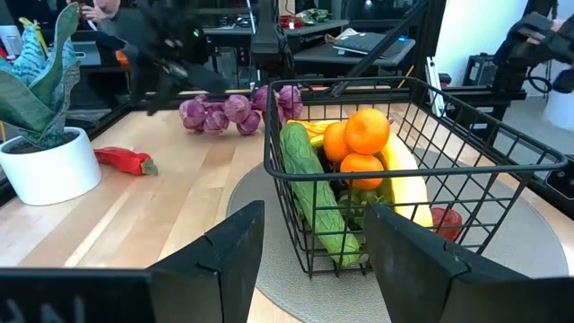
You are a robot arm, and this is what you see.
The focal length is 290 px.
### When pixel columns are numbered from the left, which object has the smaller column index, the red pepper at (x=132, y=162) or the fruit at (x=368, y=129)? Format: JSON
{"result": "the red pepper"}

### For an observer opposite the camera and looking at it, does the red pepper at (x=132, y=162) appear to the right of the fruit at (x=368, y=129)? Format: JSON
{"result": "yes"}

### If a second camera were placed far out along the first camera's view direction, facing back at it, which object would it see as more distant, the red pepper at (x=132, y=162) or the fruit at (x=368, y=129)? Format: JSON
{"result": "the fruit"}

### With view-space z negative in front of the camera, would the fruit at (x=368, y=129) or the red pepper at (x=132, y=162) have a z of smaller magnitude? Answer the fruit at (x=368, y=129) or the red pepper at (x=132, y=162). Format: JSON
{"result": "the fruit"}

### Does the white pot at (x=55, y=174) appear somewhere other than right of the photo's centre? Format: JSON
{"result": "yes"}

